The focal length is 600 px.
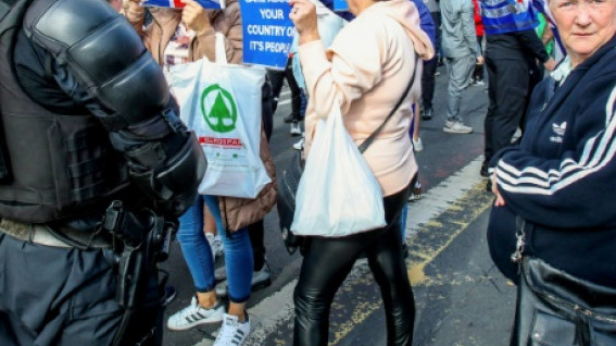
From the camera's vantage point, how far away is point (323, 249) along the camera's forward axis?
2338 mm

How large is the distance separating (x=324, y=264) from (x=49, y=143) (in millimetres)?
1129

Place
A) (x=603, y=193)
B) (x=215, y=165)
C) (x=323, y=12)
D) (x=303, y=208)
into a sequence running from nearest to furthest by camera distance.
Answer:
(x=603, y=193), (x=303, y=208), (x=215, y=165), (x=323, y=12)

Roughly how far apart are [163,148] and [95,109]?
0.70ft

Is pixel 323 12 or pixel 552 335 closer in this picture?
pixel 552 335

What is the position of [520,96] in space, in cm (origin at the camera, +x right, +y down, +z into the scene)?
(195, -71, 546)

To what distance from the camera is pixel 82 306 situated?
176 centimetres

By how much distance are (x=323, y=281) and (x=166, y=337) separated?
133 centimetres

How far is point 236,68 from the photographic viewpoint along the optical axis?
2.95 metres

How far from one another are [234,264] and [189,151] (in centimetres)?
141

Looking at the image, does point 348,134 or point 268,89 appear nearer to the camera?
point 348,134

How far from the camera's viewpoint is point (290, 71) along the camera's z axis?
25.3 ft

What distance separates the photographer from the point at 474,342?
10.4 feet

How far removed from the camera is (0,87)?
1627 millimetres

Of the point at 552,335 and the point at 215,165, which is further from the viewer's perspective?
the point at 215,165

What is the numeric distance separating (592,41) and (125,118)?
137 cm

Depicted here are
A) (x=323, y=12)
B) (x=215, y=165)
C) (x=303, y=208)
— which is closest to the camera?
(x=303, y=208)

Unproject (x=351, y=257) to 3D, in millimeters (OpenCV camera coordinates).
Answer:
(168, 324, 2359)

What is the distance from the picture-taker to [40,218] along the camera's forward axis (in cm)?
170

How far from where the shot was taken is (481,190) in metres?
5.54

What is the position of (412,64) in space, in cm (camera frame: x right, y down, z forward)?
(42, -43, 236)

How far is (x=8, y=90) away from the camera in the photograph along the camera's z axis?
162cm

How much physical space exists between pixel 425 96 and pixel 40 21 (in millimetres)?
7267
